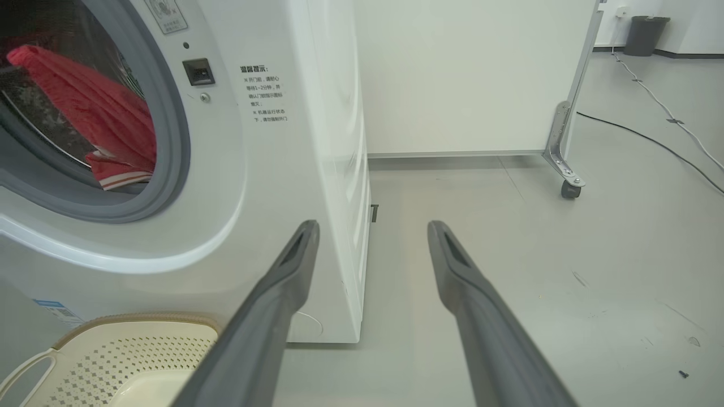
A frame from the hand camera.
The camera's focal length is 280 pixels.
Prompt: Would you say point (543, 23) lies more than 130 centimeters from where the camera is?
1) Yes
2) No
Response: 2) No

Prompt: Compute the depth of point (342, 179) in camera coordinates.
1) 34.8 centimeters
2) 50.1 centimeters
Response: 1) 34.8 centimeters

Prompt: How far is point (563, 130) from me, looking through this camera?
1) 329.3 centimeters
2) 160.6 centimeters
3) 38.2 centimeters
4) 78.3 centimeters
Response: 4) 78.3 centimeters

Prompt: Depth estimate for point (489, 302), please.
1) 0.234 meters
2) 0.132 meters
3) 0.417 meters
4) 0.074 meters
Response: 4) 0.074 meters

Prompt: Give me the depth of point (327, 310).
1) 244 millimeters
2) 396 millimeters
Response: 2) 396 millimeters

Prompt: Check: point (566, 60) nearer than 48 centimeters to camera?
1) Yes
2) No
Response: 2) No

